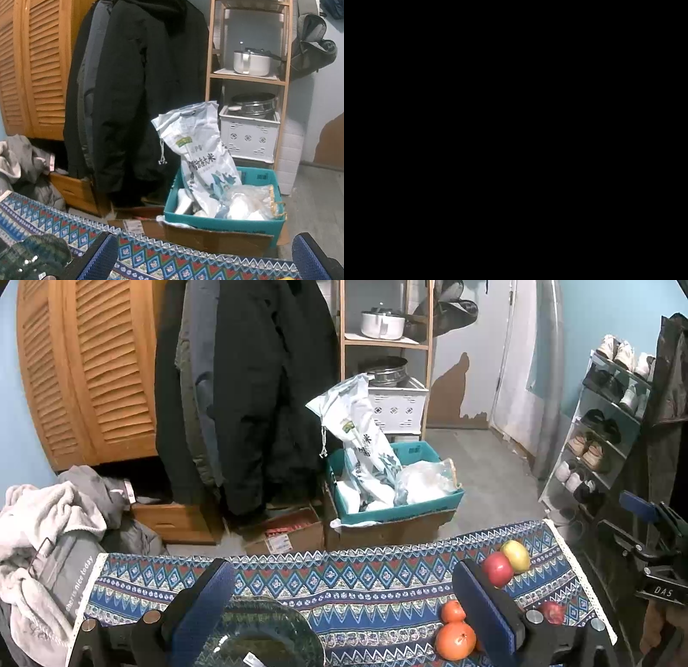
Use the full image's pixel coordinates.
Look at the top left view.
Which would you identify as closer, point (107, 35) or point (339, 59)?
point (107, 35)

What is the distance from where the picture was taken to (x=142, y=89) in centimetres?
69.5

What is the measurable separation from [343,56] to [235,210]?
1339mm

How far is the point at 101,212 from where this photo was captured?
1.055 meters

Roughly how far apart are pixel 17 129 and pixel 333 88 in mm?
2011

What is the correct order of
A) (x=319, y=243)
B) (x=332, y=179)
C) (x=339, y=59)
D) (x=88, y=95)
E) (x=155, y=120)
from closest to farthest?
(x=155, y=120)
(x=88, y=95)
(x=319, y=243)
(x=339, y=59)
(x=332, y=179)

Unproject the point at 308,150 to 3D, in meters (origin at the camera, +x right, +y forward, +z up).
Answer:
(1.011, 1.439, -0.052)

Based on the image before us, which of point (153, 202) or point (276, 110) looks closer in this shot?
point (276, 110)

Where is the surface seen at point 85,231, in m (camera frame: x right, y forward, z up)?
(-0.230, 0.511, -0.223)

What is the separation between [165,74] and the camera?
0.697 metres

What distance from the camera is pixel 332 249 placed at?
737mm

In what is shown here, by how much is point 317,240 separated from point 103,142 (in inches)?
40.05

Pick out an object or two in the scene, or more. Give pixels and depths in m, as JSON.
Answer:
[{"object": "patterned cloth", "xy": [158, 277], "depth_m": 0.393}]

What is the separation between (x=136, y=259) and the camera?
0.425 meters

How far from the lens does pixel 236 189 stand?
594 mm

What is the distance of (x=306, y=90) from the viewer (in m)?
0.922

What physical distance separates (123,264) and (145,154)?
425mm

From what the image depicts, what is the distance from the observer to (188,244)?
62.7 centimetres
